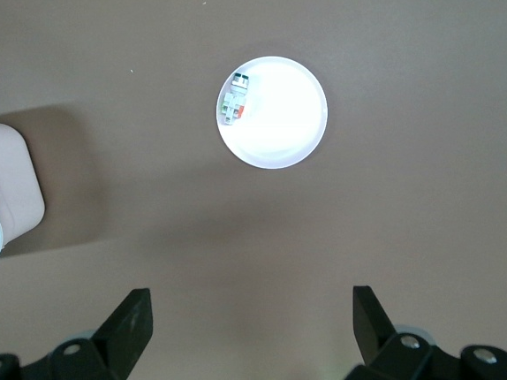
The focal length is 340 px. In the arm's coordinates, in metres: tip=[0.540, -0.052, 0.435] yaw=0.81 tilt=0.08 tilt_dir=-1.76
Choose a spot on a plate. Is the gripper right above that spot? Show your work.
Plate: at (279, 128)
Going straight down, the gripper lands at: (282, 165)
Gap right in the image ≈ -0.006 m
Gap up in the image ≈ 0.061 m
Image right, in the arm's axes = (cos(yaw), sin(yaw)) = (cos(0.81), sin(0.81)) = (0.689, 0.724)
Image up, in the arm's axes = (-sin(yaw), cos(yaw)) = (-0.724, 0.689)
Move = gap right × image right + gap up × image up = -0.006 × (0.689, 0.724) + 0.061 × (-0.724, 0.689) = (-0.048, 0.038) m
Goal = tip + move = (0.540, -0.052) + (-0.048, 0.038) = (0.492, -0.014) m
Distance to move = √((-0.048)² + 0.038²) = 0.061 m
Lined up (within 0.02 m)? 0.061 ≥ 0.02, so no
